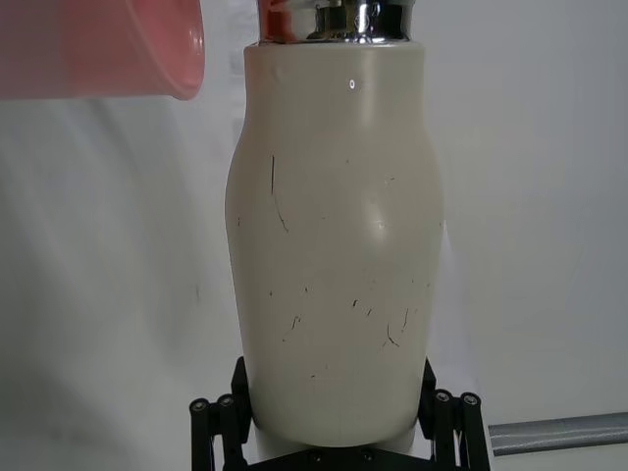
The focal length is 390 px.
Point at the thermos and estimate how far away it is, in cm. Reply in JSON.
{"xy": [334, 246], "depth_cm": 10.2}
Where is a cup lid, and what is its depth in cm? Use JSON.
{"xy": [99, 50], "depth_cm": 7.9}
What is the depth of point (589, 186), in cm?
64.1
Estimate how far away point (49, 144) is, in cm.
17.5
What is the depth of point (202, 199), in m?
0.40
